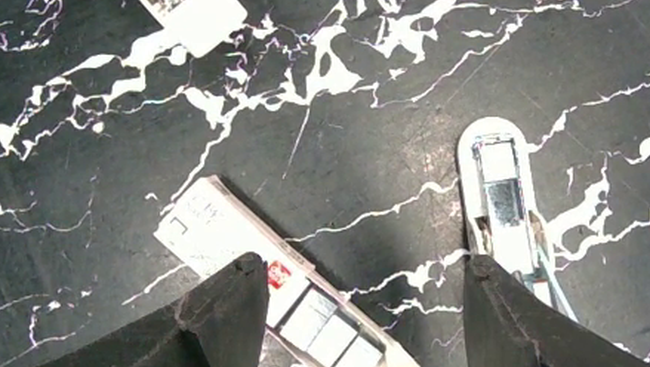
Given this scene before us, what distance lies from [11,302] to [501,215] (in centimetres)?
19.7

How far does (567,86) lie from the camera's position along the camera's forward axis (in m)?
0.254

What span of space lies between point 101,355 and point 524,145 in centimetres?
19.7

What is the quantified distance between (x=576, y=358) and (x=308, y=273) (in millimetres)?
170

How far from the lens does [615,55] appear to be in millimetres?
252

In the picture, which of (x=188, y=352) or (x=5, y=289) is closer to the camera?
(x=188, y=352)

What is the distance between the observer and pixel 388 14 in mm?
262

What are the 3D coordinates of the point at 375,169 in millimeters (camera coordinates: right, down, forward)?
(21, -6, 259)

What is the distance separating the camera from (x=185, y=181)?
0.266 meters

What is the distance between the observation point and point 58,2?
0.900 feet

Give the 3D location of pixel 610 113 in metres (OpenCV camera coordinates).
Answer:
(0.117, -0.029, 0.251)

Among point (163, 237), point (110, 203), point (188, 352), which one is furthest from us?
point (110, 203)

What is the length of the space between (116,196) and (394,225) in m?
0.113

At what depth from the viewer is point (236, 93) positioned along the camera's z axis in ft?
0.872

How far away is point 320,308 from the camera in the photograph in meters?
0.245

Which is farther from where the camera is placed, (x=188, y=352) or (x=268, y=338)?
(x=268, y=338)

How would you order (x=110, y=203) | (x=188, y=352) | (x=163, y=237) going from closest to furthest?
(x=188, y=352)
(x=163, y=237)
(x=110, y=203)

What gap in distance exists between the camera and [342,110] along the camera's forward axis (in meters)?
0.262

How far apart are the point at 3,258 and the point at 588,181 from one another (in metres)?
0.238

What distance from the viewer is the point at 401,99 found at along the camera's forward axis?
0.260 metres

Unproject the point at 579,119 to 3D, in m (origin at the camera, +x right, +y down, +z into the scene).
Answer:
(0.104, -0.026, 0.252)

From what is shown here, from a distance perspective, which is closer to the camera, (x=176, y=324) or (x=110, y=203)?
(x=176, y=324)

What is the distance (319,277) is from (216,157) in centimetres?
6.4
